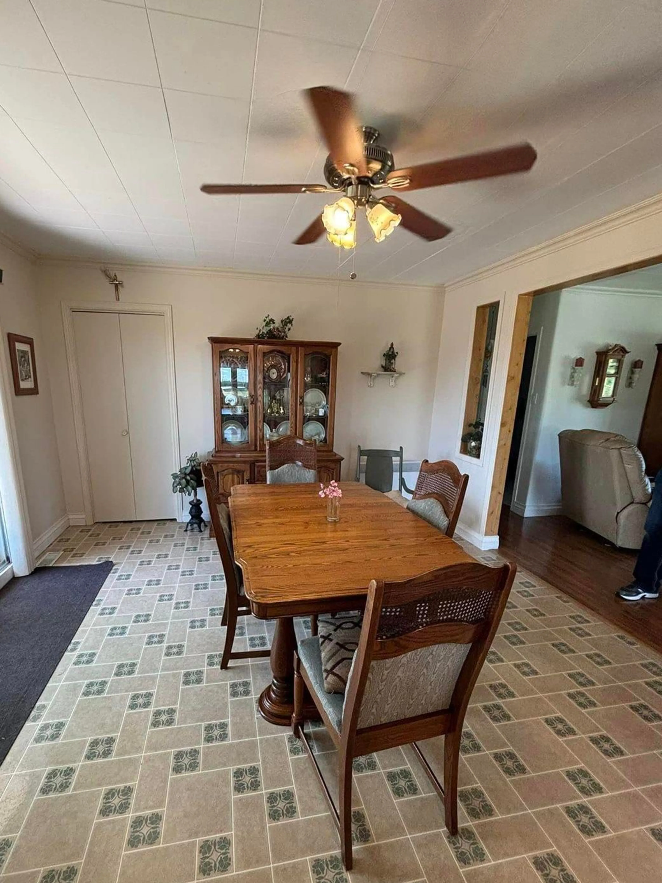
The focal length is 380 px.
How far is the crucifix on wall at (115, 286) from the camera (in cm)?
355.1
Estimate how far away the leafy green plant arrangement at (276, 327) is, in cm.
375.4
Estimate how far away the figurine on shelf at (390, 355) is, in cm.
418.0
